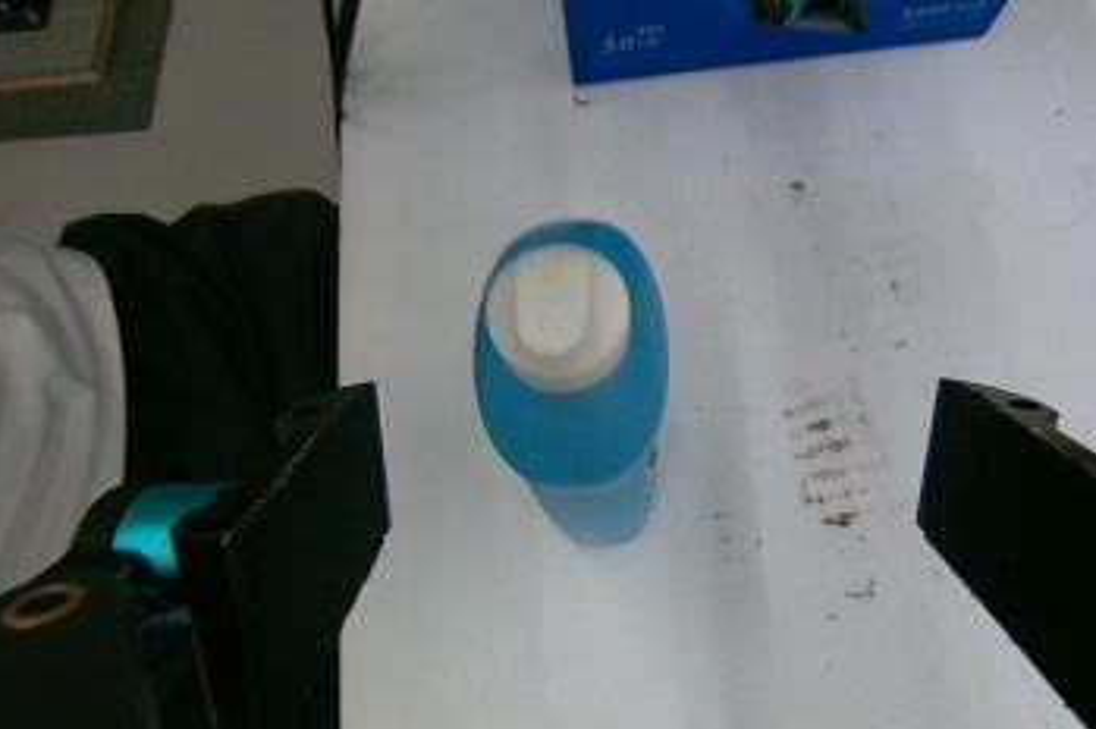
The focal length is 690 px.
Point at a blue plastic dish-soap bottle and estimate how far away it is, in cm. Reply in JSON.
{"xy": [569, 328], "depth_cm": 14.8}
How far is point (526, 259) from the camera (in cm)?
15.6
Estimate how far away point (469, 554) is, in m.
0.32
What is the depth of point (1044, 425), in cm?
8.2
